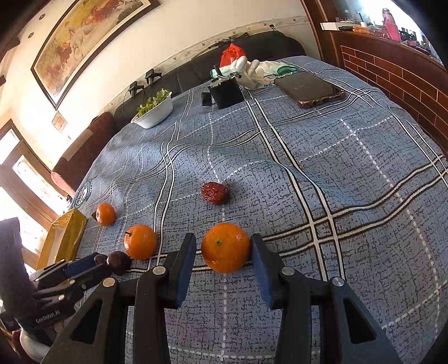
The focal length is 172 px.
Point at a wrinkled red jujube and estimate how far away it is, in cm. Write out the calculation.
Position in the image: (215, 192)
Edge pixels: (211, 203), (218, 183)
Apparent span = √((218 - 211)² + (203 - 183)²) = 21 px
True span ≈ 2.0 cm
Distance from the camera = focal length × true span / apparent span = 172 × 2.0 / 21 = 16.4 cm
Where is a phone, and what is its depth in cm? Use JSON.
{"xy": [311, 88], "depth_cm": 20.5}
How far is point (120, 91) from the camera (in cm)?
137.0
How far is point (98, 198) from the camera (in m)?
0.328
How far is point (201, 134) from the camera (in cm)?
27.2
